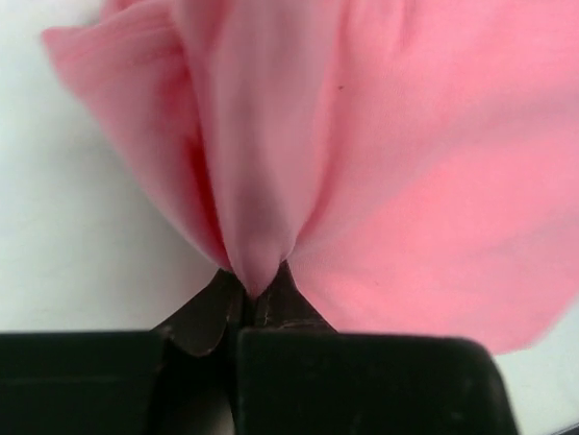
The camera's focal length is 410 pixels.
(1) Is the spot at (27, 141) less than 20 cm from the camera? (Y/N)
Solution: Y
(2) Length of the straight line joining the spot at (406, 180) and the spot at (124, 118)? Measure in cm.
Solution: roughly 10.1 cm
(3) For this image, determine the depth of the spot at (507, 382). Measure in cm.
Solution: roughly 31.0 cm
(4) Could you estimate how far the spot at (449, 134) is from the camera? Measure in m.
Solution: roughly 0.151 m
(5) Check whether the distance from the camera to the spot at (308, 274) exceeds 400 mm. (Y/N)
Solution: N
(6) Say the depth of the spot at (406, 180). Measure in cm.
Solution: roughly 15.5 cm
